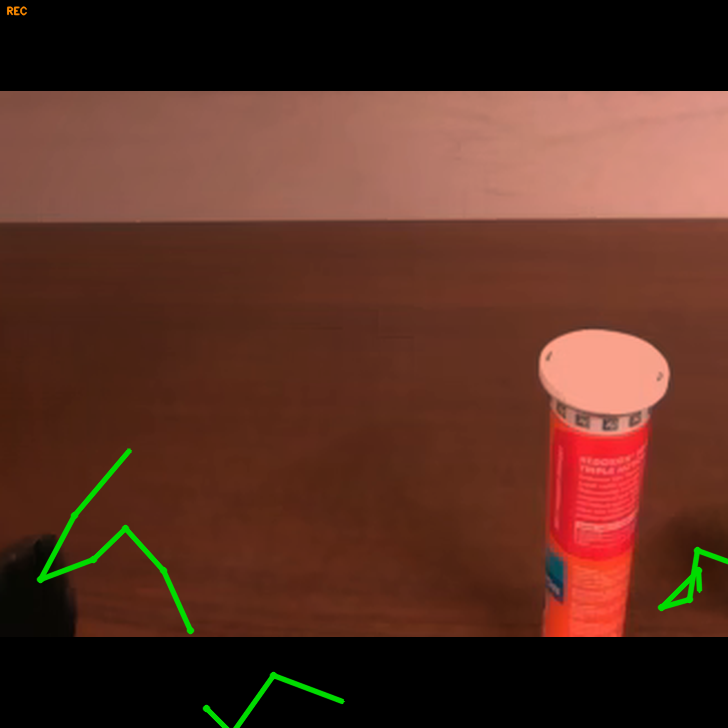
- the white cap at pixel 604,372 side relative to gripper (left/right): right
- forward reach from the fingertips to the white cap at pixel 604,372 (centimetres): 9.0
